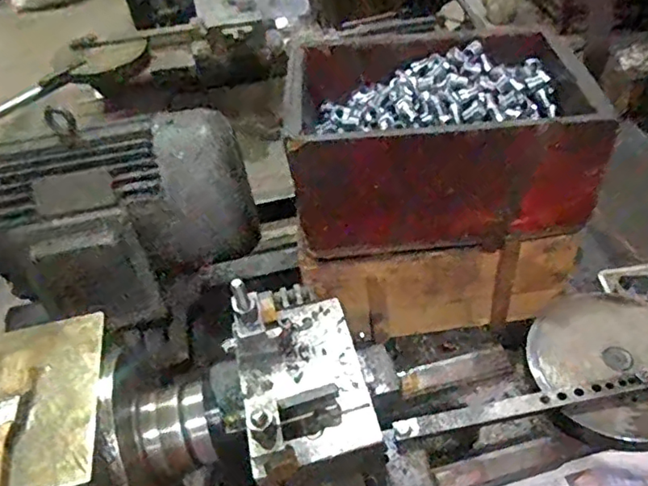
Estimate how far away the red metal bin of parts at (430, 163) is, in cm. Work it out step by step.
Edge pixels: (282, 143), (619, 126)
Real size ≈ 41.6 cm
Apparent size = √((619 - 282)² + (143 - 126)²) = 337 px
Focal length ≈ 560 px
Depth = focal length × real size / apparent size = 560 × 41.6 / 337 = 69.1 cm
